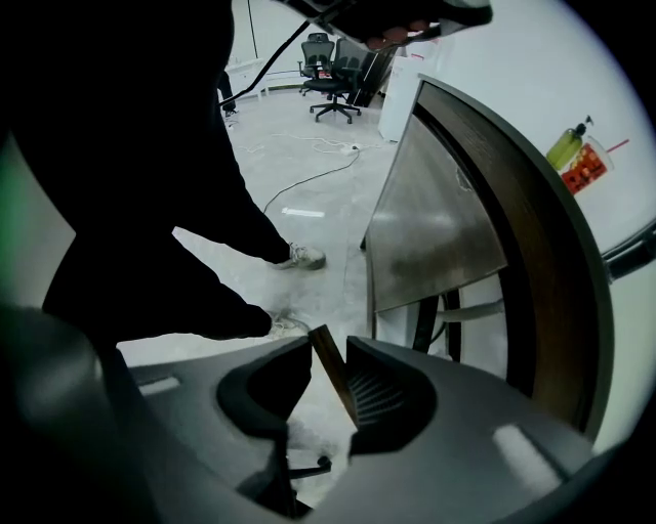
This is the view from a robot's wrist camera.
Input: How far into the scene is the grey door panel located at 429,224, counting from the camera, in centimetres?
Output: 25.6 cm.
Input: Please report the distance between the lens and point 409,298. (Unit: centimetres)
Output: 31.5 cm.
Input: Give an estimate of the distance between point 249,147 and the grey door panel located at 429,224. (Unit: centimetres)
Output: 186.2 cm.
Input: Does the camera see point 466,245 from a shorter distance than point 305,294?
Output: Yes.
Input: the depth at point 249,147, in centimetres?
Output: 131.8 cm.
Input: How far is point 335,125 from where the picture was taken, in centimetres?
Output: 155.5 cm.
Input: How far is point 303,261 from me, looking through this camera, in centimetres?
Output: 77.2 cm.
